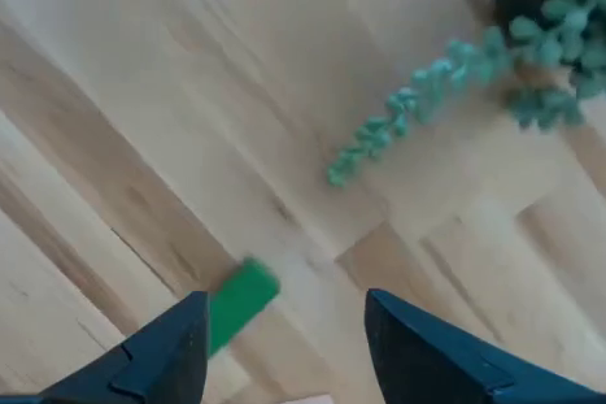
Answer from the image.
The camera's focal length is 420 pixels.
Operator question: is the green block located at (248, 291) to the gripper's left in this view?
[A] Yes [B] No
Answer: [A]
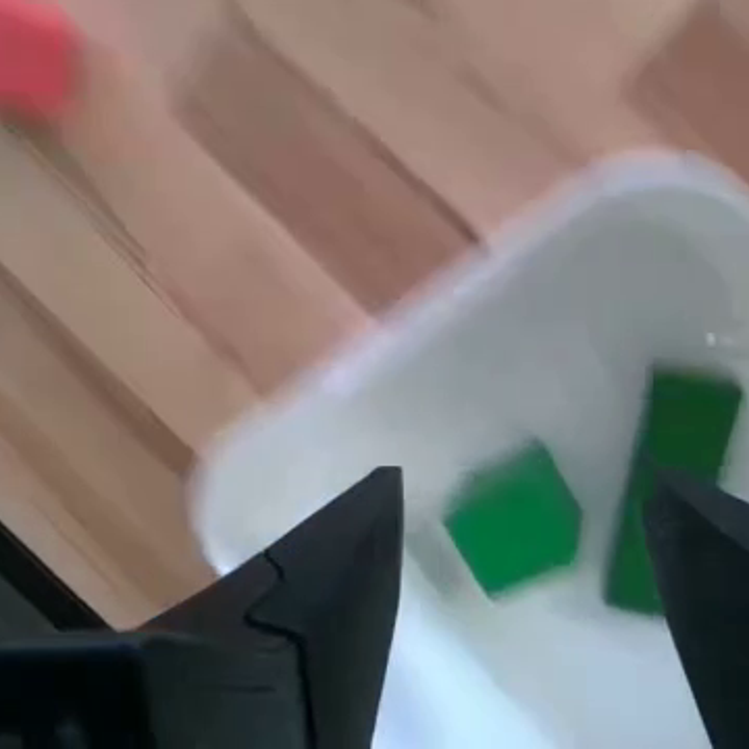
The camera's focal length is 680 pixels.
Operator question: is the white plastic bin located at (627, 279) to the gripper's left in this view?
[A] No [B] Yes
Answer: [A]
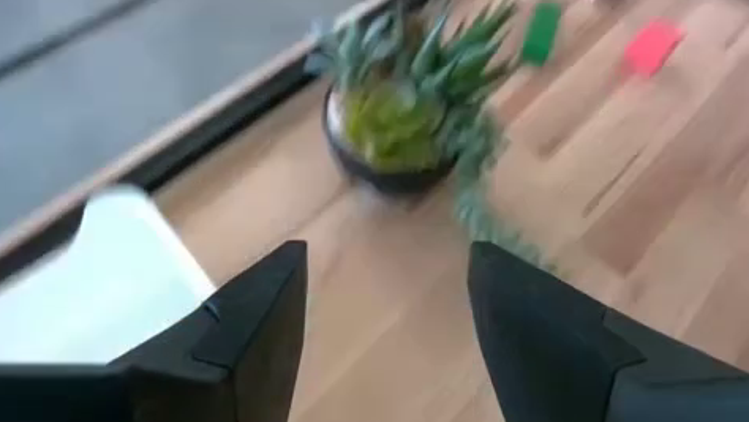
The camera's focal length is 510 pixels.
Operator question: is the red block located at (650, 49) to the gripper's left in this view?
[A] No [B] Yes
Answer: [A]
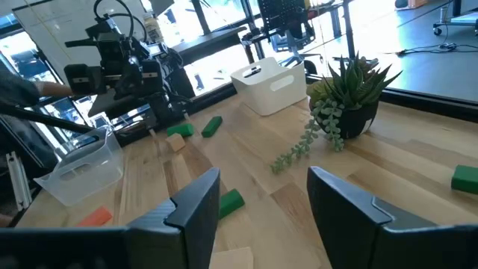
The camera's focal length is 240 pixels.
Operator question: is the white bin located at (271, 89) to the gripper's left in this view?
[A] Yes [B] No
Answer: [B]
